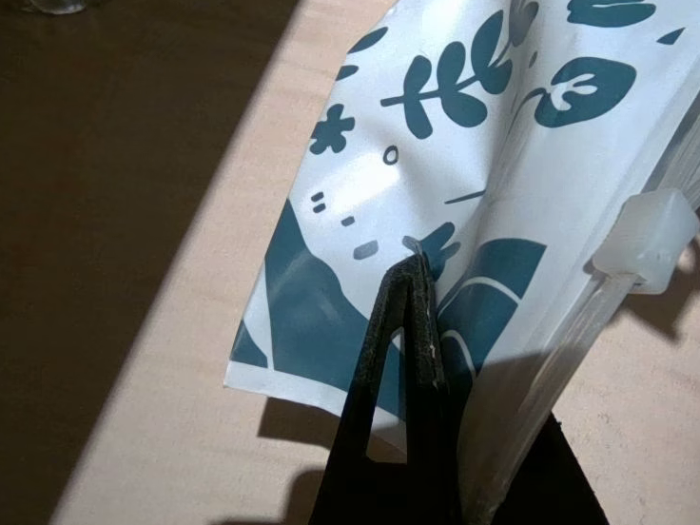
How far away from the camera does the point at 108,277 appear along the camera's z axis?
213mm

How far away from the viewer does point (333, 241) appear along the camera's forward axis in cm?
13.3

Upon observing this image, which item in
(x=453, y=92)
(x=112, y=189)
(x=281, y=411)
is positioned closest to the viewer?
(x=453, y=92)

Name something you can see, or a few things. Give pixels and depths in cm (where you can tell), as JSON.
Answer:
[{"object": "sheet", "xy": [492, 137], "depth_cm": 12.0}, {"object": "white zip slider", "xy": [648, 240]}]

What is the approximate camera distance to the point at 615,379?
199mm

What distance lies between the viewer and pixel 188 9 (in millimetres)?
255

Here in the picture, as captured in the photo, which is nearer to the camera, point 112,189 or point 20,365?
point 20,365

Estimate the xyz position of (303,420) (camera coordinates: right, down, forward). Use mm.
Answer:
(-14, 51, 195)

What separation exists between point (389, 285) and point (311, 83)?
0.500 feet

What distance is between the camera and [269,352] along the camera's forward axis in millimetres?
134

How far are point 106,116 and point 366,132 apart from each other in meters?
0.141

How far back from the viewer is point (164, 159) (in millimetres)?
230

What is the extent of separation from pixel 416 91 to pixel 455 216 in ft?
0.097

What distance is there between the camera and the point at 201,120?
0.775 ft

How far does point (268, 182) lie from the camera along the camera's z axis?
0.743 ft

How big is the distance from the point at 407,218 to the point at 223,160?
0.120m

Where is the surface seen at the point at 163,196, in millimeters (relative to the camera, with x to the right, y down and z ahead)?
(-66, -23, 224)

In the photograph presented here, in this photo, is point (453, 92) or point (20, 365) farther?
point (20, 365)
